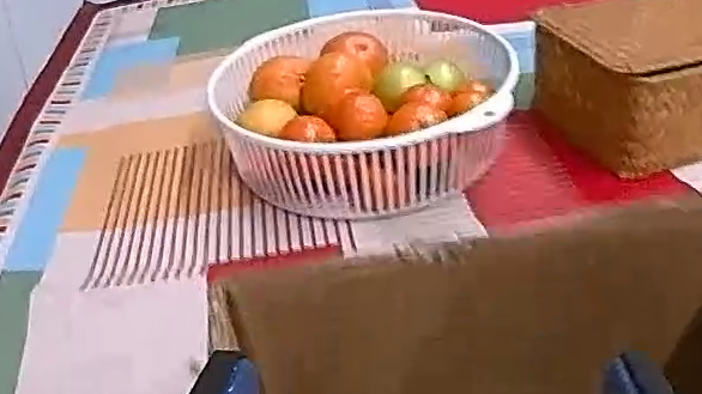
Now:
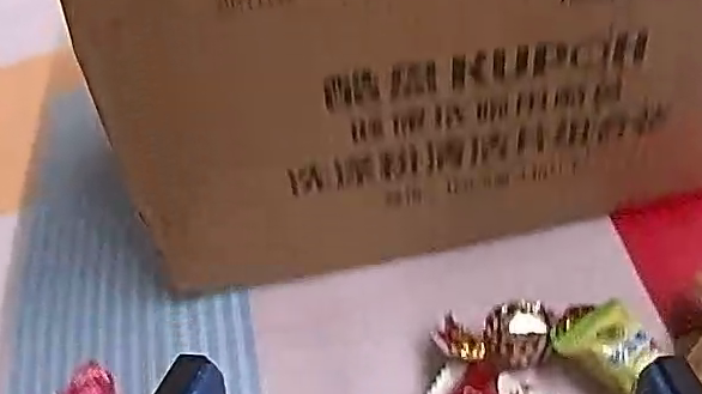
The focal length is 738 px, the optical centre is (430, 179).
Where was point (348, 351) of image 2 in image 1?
out of view
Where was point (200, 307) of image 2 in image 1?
out of view
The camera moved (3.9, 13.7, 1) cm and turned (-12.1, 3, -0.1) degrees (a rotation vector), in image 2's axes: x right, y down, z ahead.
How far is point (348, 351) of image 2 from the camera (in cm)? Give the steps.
Match in image 1: out of view, so can't triangulate
Estimated depth ~ 25.2 cm
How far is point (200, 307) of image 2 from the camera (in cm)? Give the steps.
Match in image 1: out of view, so can't triangulate
Estimated depth ~ 26.6 cm
